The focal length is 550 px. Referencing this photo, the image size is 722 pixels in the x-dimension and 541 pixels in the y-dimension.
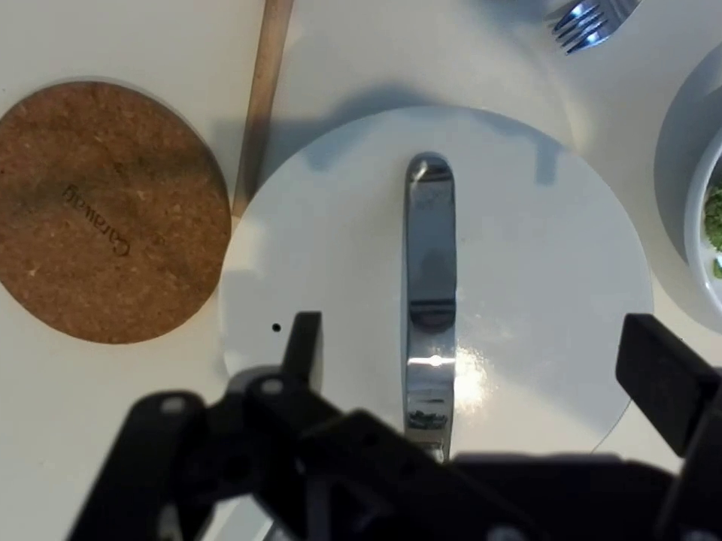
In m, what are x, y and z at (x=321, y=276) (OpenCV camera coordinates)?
(-0.018, 0.003, 0.257)

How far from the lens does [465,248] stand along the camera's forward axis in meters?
0.251

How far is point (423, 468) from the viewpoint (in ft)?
0.278

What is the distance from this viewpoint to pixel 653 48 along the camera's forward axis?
336mm

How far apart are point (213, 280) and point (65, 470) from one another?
204 millimetres

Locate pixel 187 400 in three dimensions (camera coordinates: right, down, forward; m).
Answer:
(-0.034, 0.026, 0.110)

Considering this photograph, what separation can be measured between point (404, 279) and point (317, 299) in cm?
4.3

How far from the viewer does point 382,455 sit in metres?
0.088

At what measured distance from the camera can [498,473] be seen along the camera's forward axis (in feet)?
0.301

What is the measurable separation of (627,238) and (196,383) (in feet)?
1.009

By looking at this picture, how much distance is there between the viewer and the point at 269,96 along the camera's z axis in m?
0.359

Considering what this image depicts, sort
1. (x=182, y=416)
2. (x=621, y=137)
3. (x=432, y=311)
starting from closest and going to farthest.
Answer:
(x=182, y=416), (x=432, y=311), (x=621, y=137)

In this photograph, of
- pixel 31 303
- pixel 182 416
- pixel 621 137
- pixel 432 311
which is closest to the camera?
pixel 182 416

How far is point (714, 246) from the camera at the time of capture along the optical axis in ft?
1.134

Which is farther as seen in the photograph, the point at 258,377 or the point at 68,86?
the point at 68,86

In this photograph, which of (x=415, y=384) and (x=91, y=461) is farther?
(x=91, y=461)

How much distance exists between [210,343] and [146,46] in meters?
0.205

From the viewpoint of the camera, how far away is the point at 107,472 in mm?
90

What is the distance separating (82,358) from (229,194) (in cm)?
17.0

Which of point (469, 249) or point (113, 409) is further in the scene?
point (113, 409)

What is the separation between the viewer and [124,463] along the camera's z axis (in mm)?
92

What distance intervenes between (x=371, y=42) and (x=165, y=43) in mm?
133

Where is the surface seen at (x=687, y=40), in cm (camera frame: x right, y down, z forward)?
(19.8, -14.0, 33.3)
